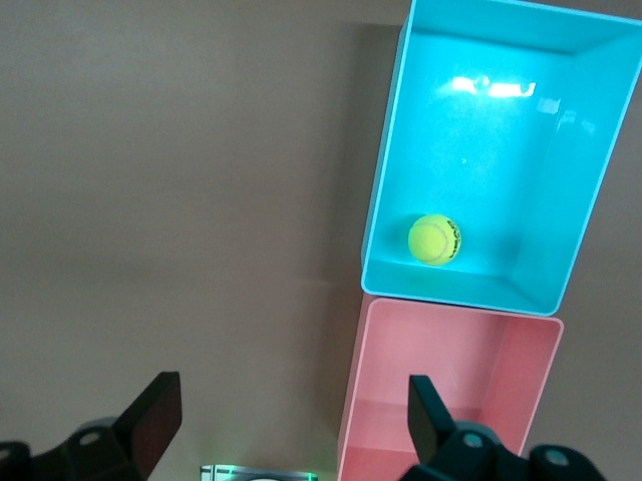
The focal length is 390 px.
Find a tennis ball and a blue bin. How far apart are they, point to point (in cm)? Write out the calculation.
Tennis ball: at (434, 239), depth ≈ 47.9 cm
Blue bin: at (579, 191), depth ≈ 44.6 cm
Offset in the image plane ≈ 16.8 cm
Depth offset = 47.9 − 44.6 = 3.3 cm
Straight-line distance = √(offset in the image plane² + depth offset²) = √(16.8² + 3.3²) = 17.1 cm
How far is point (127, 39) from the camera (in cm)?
46.3
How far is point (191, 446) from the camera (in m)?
0.63
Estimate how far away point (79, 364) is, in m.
0.59
